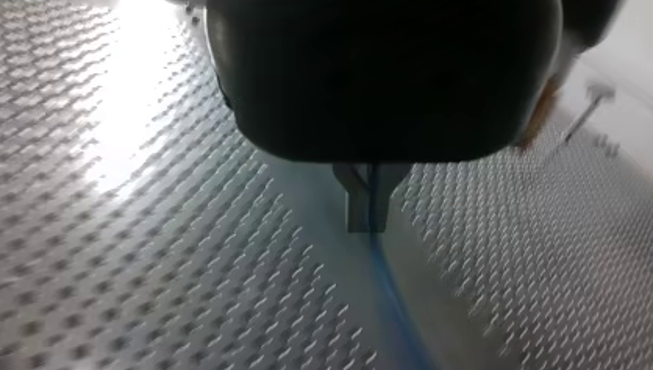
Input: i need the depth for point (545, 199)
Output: Estimated at 62.4cm.
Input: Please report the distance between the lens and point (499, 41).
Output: 7.3cm from the camera.
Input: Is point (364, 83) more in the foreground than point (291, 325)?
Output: yes
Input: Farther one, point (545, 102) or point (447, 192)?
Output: point (447, 192)
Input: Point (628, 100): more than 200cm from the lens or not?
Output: no
